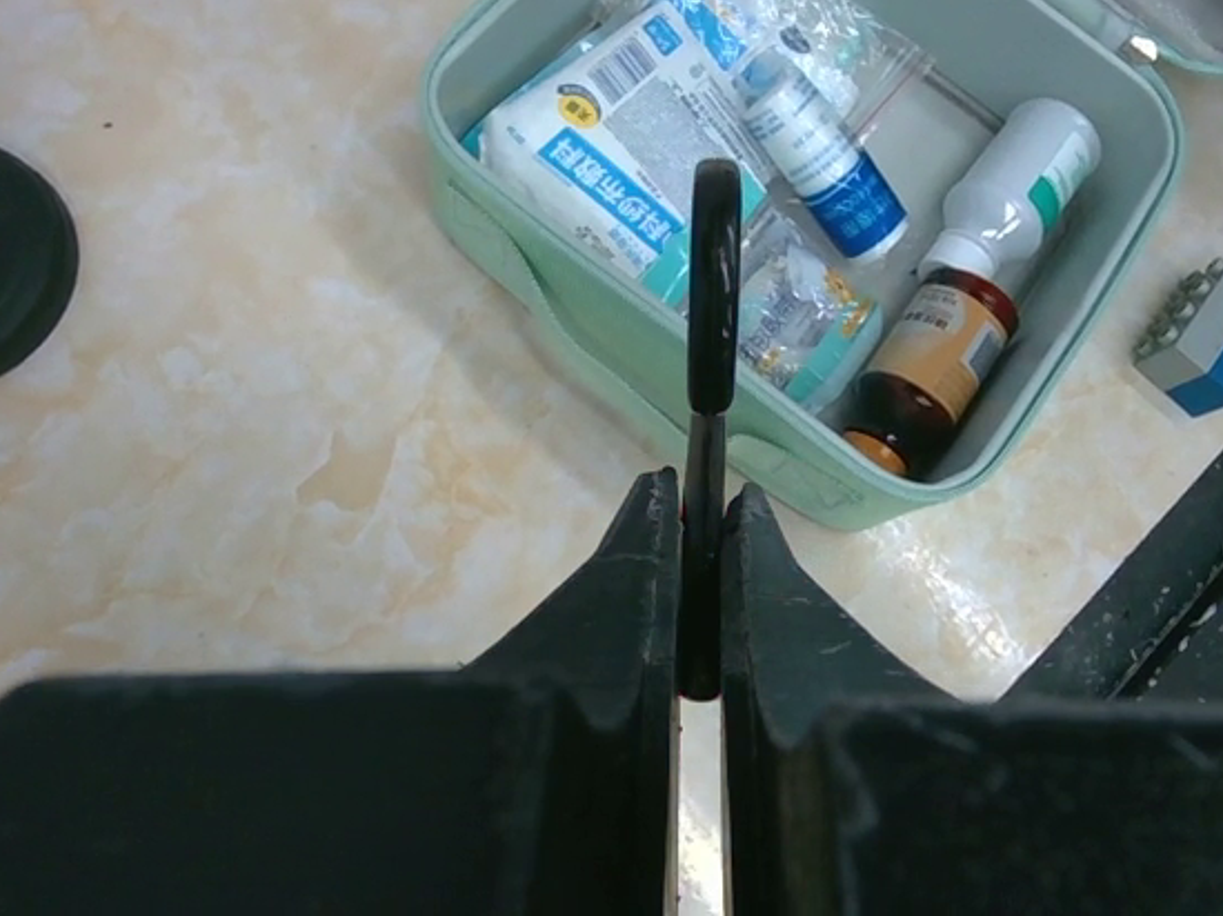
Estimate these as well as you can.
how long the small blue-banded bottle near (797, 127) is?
9 centimeters.
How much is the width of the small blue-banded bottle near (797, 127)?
Around 3 centimeters across.
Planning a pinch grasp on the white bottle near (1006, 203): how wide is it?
I'd put it at 4 centimeters.
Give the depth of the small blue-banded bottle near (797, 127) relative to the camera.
Estimated at 40 centimeters.
